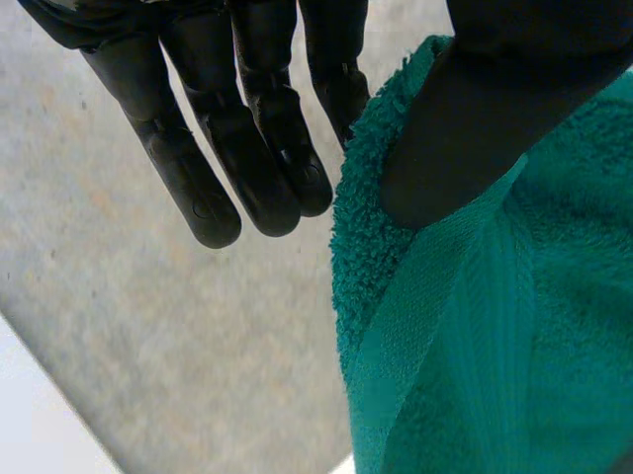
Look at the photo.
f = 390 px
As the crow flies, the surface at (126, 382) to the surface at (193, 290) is eighteen centimetres.
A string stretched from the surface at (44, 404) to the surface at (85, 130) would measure forty-four centimetres.
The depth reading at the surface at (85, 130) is sixty-six centimetres.
